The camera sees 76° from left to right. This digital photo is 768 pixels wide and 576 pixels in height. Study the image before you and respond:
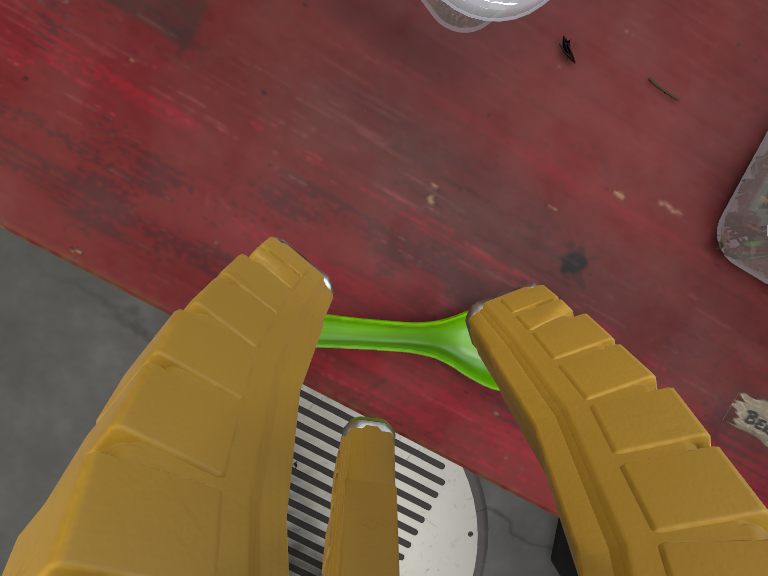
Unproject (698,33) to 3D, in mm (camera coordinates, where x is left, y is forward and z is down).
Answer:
(-162, 254, -131)

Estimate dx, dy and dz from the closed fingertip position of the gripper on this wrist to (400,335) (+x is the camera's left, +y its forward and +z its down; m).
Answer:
(-0.007, 0.096, 0.003)

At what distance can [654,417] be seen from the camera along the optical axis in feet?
0.257

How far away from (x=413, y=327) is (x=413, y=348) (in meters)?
0.010

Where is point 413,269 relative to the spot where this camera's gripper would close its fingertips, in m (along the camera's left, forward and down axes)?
(-0.014, 0.112, -0.029)

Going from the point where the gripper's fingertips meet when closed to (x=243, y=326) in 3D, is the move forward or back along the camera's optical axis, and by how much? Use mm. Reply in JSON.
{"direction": "back", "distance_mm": 53}

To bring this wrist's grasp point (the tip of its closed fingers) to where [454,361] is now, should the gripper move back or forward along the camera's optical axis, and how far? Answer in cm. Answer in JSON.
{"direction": "forward", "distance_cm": 10.7}

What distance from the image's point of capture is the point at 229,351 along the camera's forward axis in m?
0.075

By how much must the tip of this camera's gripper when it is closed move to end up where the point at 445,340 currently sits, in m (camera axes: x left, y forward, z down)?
(-0.029, 0.111, 0.007)

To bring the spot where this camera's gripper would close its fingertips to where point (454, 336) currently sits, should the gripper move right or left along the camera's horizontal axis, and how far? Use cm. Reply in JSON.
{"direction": "right", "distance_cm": 3.4}

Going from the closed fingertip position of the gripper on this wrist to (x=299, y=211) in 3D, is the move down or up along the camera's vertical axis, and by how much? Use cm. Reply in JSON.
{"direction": "up", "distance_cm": 5.7}

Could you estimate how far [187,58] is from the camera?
23.4 centimetres

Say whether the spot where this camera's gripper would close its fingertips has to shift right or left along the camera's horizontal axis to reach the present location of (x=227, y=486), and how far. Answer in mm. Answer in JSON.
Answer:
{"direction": "left", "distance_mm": 19}

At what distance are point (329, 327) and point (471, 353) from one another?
3.00 inches

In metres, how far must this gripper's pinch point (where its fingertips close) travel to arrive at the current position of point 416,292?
0.114

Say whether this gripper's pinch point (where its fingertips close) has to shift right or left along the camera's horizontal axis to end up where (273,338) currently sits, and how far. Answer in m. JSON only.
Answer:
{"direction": "left", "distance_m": 0.021}

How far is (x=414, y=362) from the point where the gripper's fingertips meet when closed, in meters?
0.116

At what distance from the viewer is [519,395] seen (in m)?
0.095

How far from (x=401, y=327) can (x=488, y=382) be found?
0.169ft

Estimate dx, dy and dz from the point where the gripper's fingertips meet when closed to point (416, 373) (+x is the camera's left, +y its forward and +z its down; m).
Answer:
(-0.015, 0.114, 0.024)
